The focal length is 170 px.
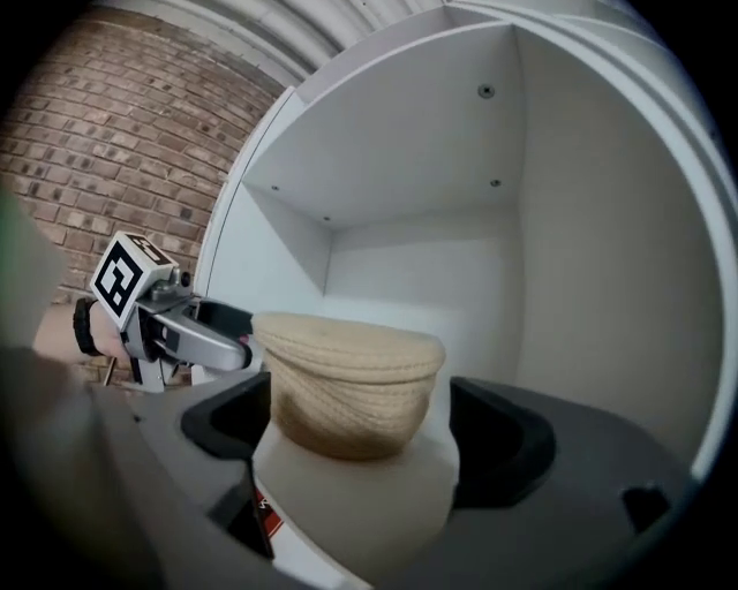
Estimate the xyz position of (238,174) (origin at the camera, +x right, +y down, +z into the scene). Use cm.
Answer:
(-21.7, -20.5, 22.5)

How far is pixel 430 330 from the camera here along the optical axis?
0.259 meters

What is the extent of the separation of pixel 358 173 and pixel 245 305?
275 millimetres

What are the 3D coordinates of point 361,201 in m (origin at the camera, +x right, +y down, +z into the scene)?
(-0.005, -0.161, 0.280)

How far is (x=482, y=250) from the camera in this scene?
0.743ft

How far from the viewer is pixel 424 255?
0.920 ft

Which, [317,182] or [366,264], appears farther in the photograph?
[366,264]

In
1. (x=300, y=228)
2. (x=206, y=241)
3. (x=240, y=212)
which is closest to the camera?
(x=206, y=241)

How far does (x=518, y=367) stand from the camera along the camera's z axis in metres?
0.167

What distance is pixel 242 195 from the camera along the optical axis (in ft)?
0.783

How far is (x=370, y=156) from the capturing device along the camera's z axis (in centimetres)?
18.1

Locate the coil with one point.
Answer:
(345, 385)

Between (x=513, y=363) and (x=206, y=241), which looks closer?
(x=513, y=363)

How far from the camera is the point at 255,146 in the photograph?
0.236 meters

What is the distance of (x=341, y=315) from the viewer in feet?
1.214

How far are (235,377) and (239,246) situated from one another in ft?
0.876

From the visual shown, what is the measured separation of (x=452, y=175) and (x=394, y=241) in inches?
6.00

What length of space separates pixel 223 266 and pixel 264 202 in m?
0.139
